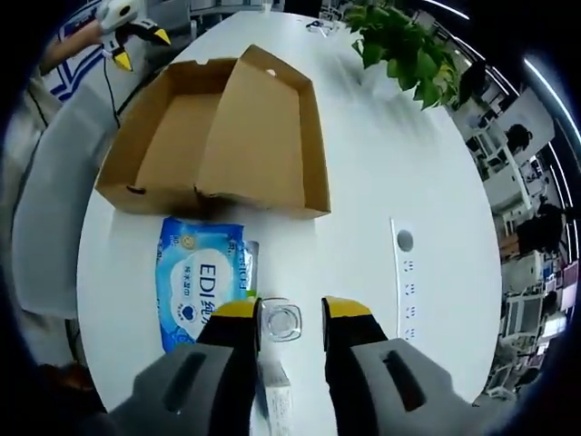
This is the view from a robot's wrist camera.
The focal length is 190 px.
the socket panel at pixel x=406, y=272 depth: 275 millimeters
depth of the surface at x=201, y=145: 282 millimeters
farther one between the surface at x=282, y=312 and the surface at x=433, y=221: the surface at x=433, y=221
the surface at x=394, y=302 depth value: 254 millimeters
